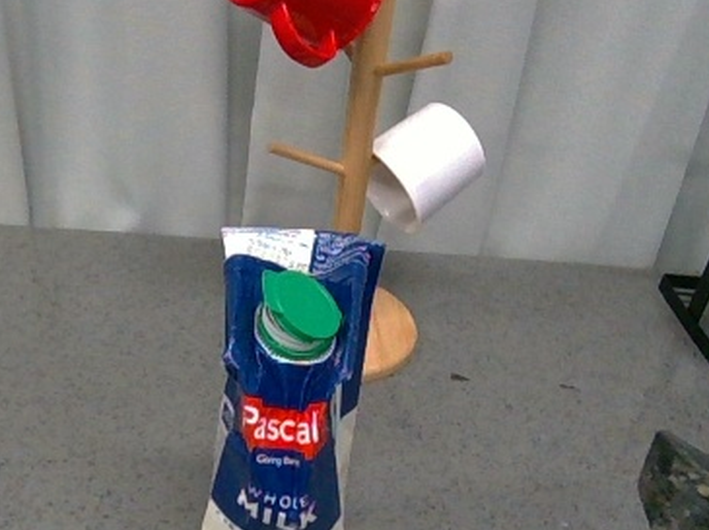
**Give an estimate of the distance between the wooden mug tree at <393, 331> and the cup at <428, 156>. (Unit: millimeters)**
140mm

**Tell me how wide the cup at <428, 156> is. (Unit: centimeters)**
Probably around 8.4cm.

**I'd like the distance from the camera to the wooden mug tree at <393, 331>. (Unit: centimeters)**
It's roughly 58.9cm from the lens.

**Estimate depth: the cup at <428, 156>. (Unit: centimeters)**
Roughly 51.3cm.

